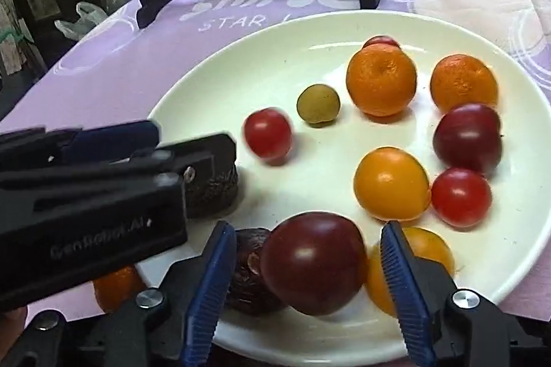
To bring the white plate seen at x=263, y=69 to the red tomato seen at x=459, y=192, is the motion to the right or to the left in the image?
Options: left | right
right
Is the small yellow fruit seen at x=318, y=104 wider than 0.06 m in width?
Options: No | Yes
No
On the screen, to get to the red tomato seen at x=459, y=192, which vertical direction does the white plate seen at x=263, y=69 need to take?
Options: up | down
down
